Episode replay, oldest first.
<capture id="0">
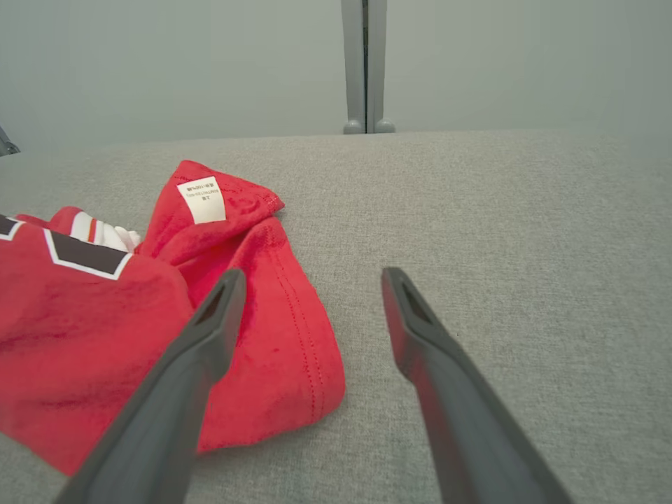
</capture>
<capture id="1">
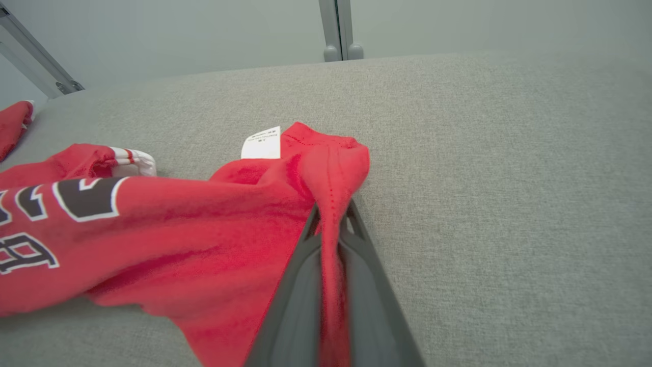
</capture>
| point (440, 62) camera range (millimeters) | 325 |
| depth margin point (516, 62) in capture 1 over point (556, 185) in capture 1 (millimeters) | 110 |
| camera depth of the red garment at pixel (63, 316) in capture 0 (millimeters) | 157 |
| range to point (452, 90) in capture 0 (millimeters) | 674 |
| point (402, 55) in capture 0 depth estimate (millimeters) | 641 |
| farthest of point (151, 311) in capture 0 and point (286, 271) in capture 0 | point (286, 271) in capture 0 |
